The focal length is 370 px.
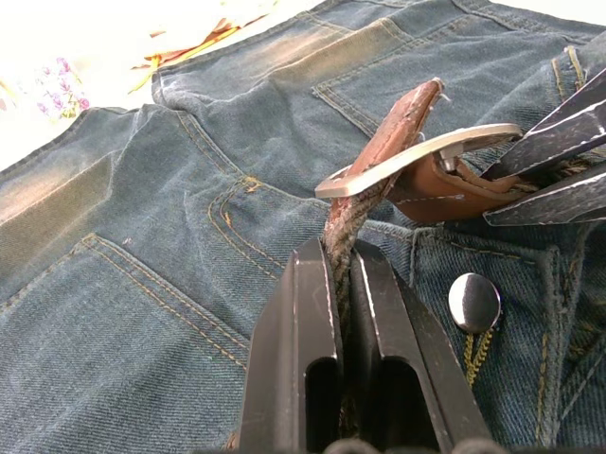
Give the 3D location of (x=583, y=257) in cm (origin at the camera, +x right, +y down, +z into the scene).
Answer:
(7.9, 0.9, 10.1)

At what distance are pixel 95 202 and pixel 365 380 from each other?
0.797 feet

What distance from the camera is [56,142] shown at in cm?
36.2

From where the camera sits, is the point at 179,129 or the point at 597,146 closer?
the point at 597,146

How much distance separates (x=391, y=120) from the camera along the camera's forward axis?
3.53 inches

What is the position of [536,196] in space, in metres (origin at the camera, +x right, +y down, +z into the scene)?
(0.055, -0.007, 0.085)

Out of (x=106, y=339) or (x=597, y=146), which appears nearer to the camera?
(x=597, y=146)

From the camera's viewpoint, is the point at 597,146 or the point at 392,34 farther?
the point at 392,34

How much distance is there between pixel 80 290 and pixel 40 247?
0.209 feet

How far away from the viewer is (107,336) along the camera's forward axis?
0.17 metres

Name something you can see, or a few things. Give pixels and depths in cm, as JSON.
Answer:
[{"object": "buckle", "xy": [417, 156], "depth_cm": 8.0}, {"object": "braided belt", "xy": [338, 227], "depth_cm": 7.7}, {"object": "metal button", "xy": [473, 304], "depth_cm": 10.0}]

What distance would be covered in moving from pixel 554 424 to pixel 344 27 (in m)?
0.38

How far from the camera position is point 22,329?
0.19 metres

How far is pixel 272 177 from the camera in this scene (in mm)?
209

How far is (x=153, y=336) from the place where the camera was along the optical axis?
0.16 m

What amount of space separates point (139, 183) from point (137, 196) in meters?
0.01

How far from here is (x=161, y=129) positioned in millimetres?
271

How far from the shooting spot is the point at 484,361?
95 mm
